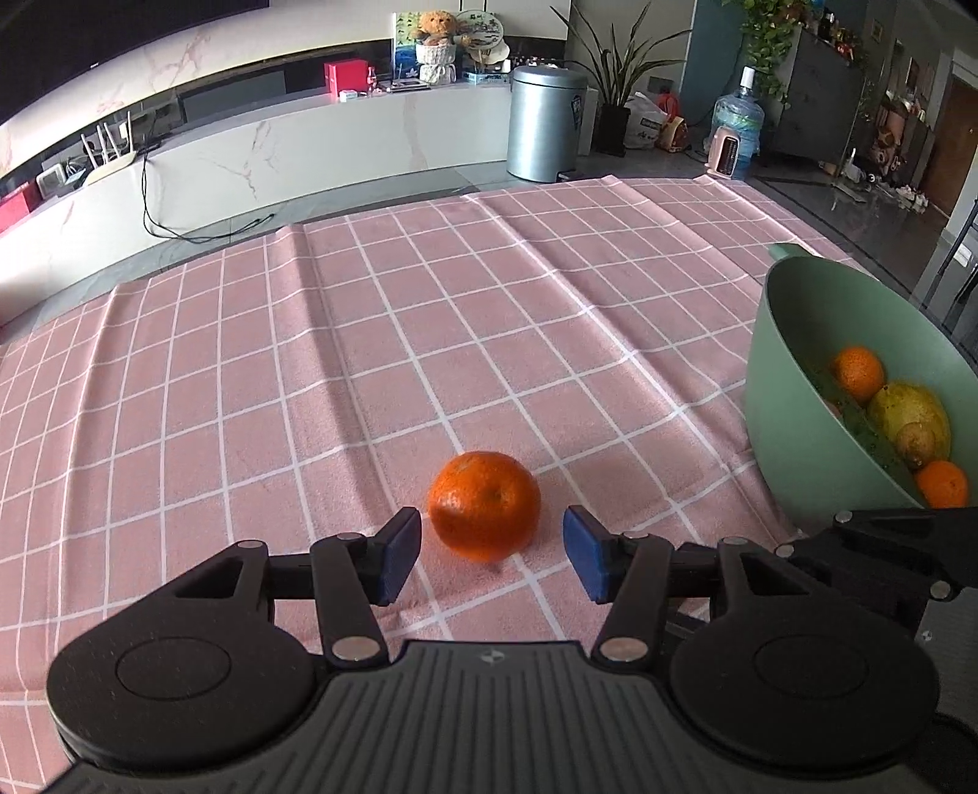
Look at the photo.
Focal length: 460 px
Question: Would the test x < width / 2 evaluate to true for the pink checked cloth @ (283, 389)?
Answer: Yes

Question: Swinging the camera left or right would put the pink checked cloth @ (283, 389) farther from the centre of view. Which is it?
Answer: Right

